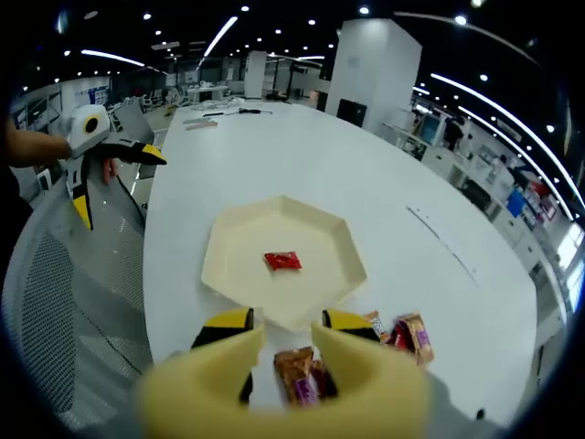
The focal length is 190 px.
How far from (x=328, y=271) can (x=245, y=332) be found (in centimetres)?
19.2

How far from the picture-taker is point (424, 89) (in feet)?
11.500

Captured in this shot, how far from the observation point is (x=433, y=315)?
0.212 m

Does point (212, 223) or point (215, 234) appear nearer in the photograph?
point (215, 234)

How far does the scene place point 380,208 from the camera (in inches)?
15.80

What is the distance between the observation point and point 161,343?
5.88 inches

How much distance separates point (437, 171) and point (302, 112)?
1686 millimetres

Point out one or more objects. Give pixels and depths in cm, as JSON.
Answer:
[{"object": "brown packet", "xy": [297, 373], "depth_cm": 14.1}, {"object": "cream hexagonal tray", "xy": [228, 261], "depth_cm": 24.4}]

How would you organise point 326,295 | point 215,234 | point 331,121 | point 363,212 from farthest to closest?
point 331,121 > point 363,212 > point 215,234 > point 326,295

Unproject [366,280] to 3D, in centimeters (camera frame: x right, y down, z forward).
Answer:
(9.4, 6.7, 21.3)

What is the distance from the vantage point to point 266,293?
21.9 centimetres

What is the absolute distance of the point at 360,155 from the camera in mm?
658

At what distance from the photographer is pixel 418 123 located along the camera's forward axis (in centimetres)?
180.2

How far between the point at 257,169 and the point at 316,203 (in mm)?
177

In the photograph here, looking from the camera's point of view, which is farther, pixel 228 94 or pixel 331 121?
pixel 228 94

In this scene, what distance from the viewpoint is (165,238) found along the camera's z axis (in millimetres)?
260

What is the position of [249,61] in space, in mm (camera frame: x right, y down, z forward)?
(-1164, -4969, 4171)

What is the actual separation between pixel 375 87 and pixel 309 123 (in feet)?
6.852
